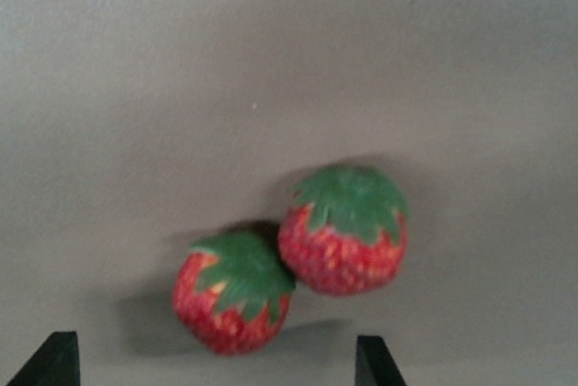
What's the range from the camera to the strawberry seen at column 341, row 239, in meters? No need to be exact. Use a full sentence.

From where the picture was taken, the strawberry seen at column 341, row 239 is about 0.13 meters away.

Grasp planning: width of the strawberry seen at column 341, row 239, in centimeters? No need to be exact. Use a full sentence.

The breadth of the strawberry seen at column 341, row 239 is about 3 centimeters.

